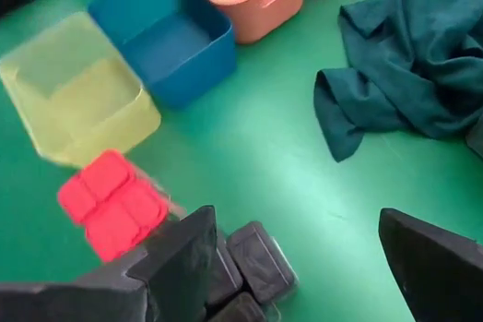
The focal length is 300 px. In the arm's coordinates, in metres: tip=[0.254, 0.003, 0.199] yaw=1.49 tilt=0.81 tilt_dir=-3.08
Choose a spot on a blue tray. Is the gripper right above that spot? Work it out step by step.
Blue tray: pixel (184, 45)
Where the gripper would land: (313, 275)
Offset right in the image ≈ -0.166 m
Offset up in the image ≈ 0.319 m
Image right, in the arm's axes = (cos(yaw), sin(yaw)) = (cos(1.49), sin(1.49)) = (0.081, 0.997)
Image up, in the arm's axes = (-sin(yaw), cos(yaw)) = (-0.997, 0.081)
Move = offset right × image right + offset up × image up = -0.166 × (0.081, 0.997) + 0.319 × (-0.997, 0.081) = (-0.331, -0.140) m
New position = tip + move = (0.254, 0.003) + (-0.331, -0.140) = (-0.077, -0.137) m
Length of the move = √((-0.331)² + (-0.140)²) = 0.359 m
Lined up (within 0.02 m)? 0.359 ≥ 0.02, so no
